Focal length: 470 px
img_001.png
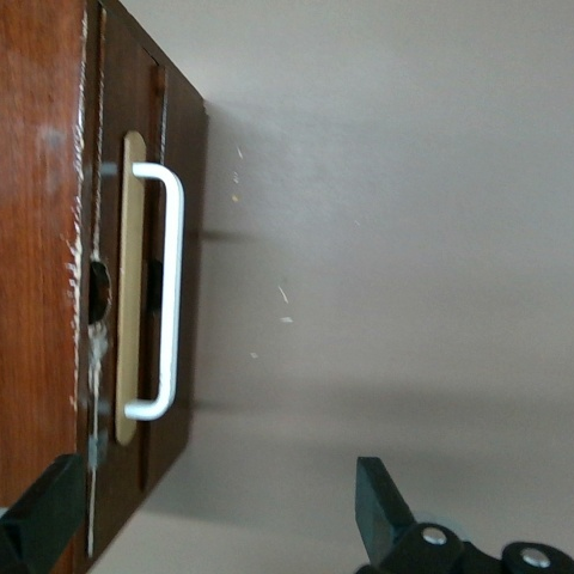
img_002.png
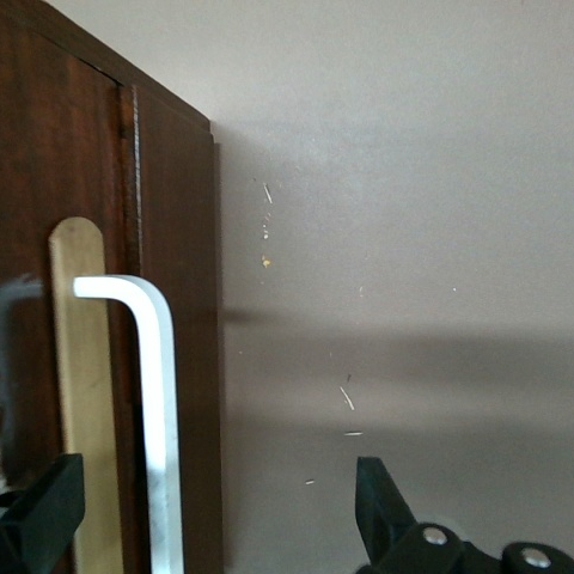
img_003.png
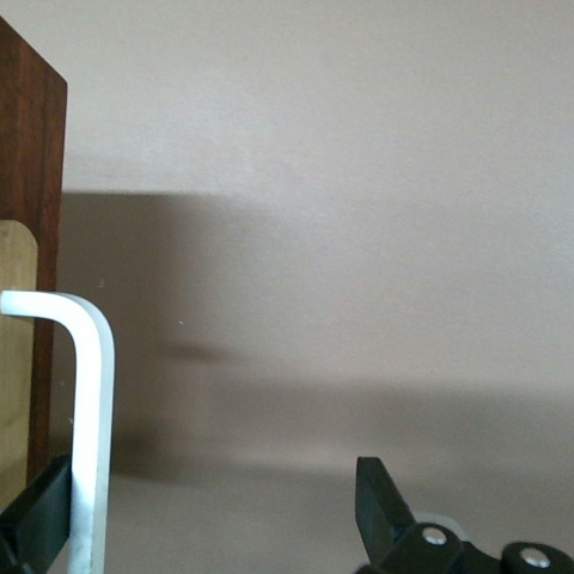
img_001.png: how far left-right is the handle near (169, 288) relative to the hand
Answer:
0.041 m to the left to line up with the handle near (169, 288).
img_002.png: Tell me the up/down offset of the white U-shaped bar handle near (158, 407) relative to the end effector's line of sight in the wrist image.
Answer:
Estimate: 0.023 m up.
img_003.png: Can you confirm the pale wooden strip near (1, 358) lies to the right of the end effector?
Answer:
No
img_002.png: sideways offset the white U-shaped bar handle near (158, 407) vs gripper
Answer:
0.021 m to the left or so.
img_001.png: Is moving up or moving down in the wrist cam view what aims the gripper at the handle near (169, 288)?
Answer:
Shift up, then it points at the handle near (169, 288).
